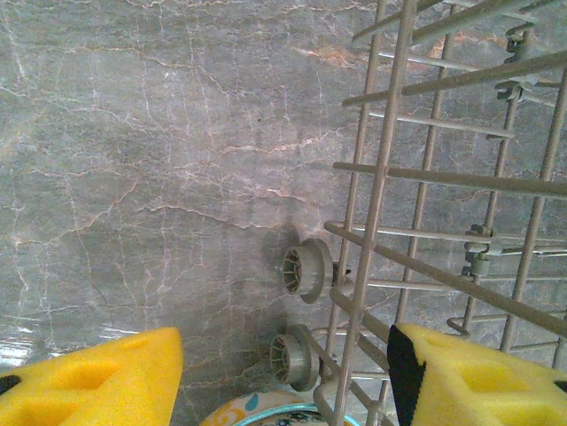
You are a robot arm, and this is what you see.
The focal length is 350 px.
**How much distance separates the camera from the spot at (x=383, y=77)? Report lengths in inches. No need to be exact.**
Looks like 8 inches.

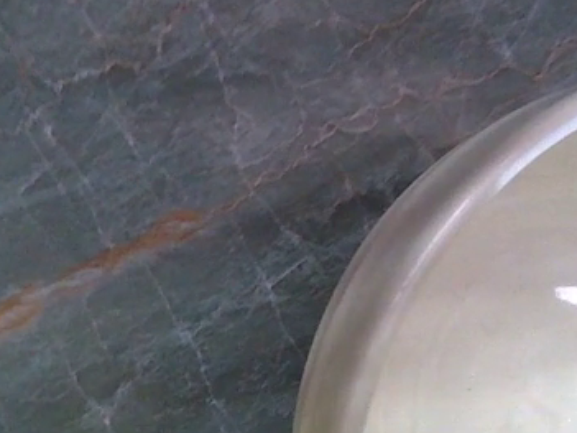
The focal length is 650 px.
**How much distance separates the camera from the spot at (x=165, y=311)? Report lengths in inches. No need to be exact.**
Looks like 5 inches.

